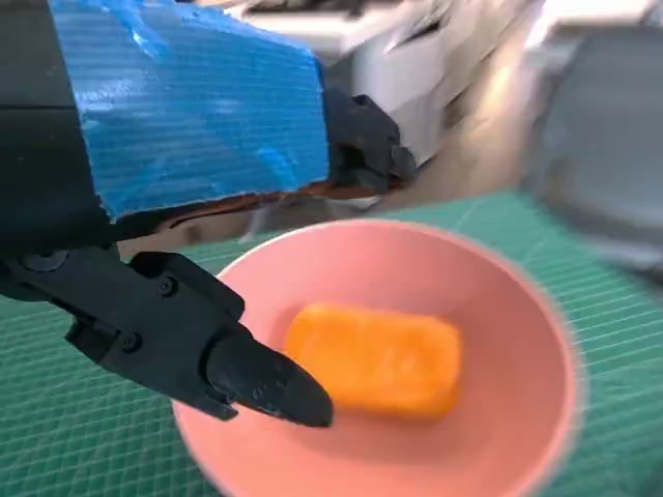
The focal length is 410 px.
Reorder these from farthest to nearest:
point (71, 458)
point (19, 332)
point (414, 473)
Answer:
point (19, 332) > point (71, 458) > point (414, 473)

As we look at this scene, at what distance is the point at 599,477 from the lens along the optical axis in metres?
0.230

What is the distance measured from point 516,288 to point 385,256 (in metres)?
0.085

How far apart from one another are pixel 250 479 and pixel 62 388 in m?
0.228

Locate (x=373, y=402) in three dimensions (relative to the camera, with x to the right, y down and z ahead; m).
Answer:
(0.023, 0.081, 0.217)

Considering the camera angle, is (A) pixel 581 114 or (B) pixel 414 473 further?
(A) pixel 581 114

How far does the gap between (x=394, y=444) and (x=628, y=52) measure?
2.999 feet

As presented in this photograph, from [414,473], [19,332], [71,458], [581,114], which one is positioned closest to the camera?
[414,473]

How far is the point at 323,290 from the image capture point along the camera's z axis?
0.279 m

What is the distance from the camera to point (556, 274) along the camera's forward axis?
37.3 cm

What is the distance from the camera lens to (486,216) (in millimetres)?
459

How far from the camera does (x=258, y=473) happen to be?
16.5 centimetres

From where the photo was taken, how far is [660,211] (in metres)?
0.900

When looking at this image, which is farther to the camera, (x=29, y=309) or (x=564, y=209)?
(x=564, y=209)

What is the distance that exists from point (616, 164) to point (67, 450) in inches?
42.12

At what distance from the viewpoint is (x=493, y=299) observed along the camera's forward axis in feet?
0.805

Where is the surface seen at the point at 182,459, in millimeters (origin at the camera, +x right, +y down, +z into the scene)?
(-94, 133, 257)

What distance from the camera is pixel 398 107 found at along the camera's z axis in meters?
1.303

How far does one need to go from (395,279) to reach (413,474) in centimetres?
12.5

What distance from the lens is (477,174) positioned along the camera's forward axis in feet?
5.362

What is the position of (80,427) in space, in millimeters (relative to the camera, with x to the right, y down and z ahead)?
(-174, 122, 279)

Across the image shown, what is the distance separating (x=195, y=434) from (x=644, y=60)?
0.989 m

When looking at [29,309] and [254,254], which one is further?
[29,309]
